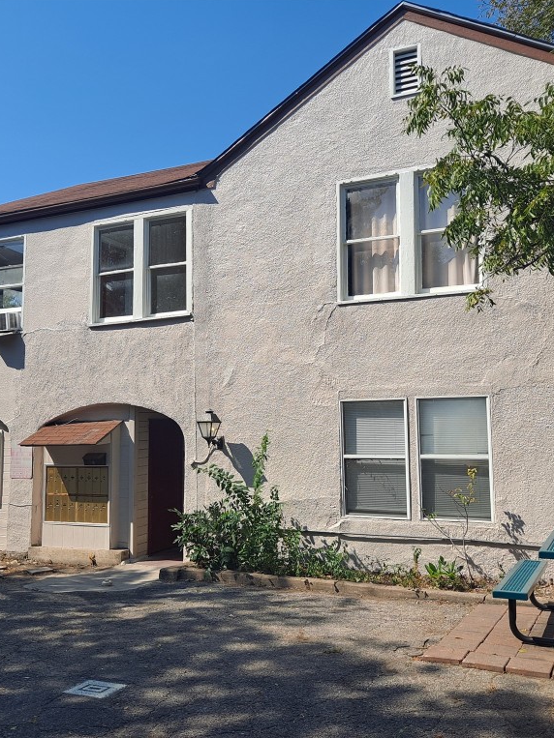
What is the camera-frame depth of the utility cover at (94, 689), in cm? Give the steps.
Opposite edges: (64, 693), (125, 684)
Real span parallel to the image plane ≈ 41.1 cm
Apparent span = √((125 − 64)² + (693 − 684)²) = 62 px
Focal length ≈ 720 px
Depth = focal length × real span ÷ apparent span = 720 × 41.1 ÷ 62 = 477.3 cm
